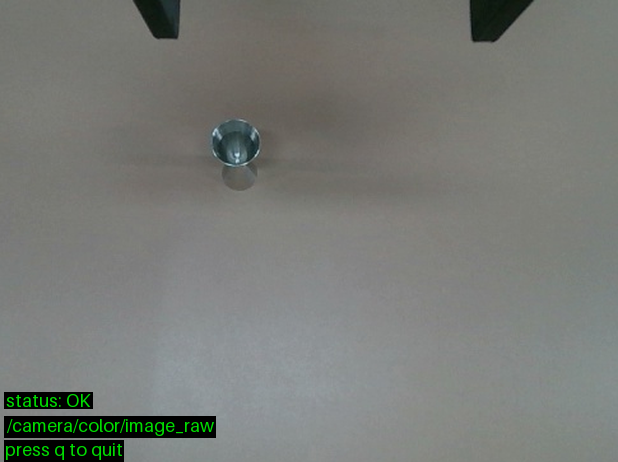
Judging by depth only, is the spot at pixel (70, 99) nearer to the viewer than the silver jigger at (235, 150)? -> nope
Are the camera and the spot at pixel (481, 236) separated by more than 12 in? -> yep
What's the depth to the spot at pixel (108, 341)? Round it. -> 21 in
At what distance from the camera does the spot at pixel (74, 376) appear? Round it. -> 21 in
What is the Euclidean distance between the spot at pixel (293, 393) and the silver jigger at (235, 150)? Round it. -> 11 in
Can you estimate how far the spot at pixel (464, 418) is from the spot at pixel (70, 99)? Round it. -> 23 in
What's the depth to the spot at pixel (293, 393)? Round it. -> 22 in
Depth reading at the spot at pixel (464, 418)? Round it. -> 22 in
